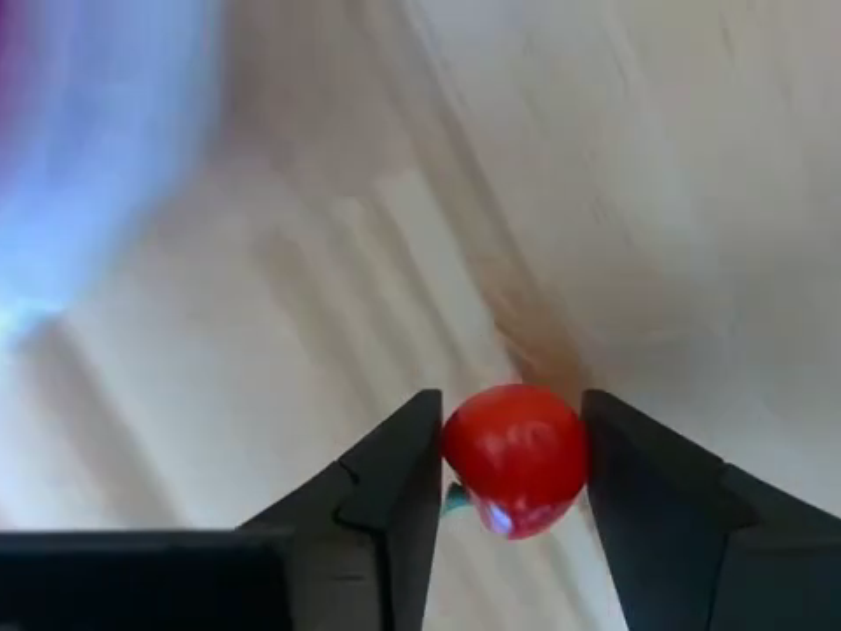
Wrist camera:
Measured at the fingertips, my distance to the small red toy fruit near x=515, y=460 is 0.019 metres.
